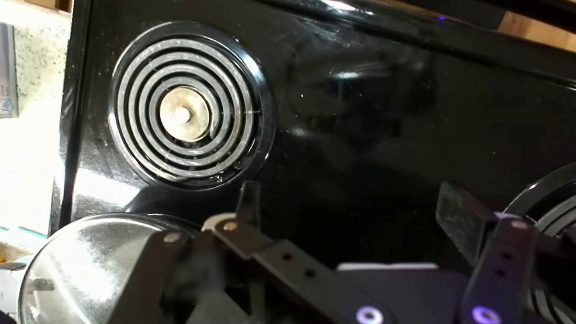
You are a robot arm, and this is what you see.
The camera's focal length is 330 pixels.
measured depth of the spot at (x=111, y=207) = 39.0 cm
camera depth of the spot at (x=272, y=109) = 32.8 cm
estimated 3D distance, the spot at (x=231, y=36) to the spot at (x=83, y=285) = 29.6 cm
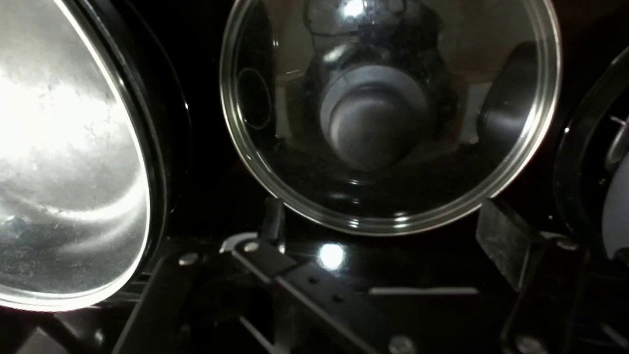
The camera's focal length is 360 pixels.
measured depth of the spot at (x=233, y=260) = 11.3 cm
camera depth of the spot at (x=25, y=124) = 25.1 cm
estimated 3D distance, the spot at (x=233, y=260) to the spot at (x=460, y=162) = 16.8 cm
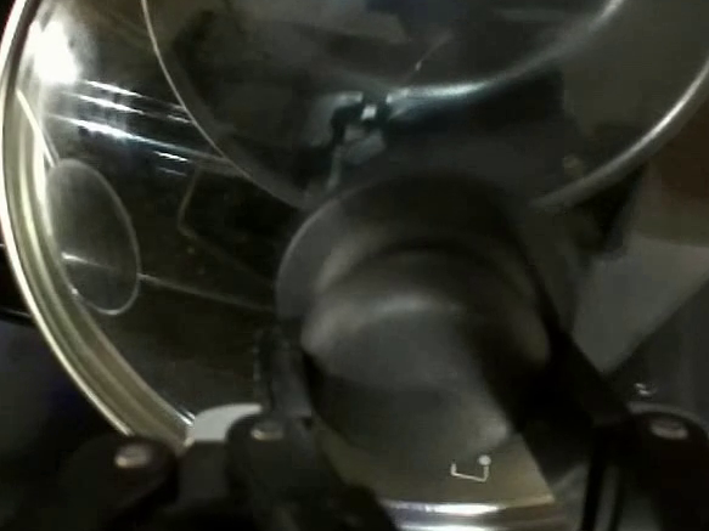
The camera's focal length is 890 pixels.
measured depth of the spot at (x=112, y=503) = 10.5 cm
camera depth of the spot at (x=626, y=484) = 13.3 cm
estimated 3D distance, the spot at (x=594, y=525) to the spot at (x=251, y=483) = 6.3 cm
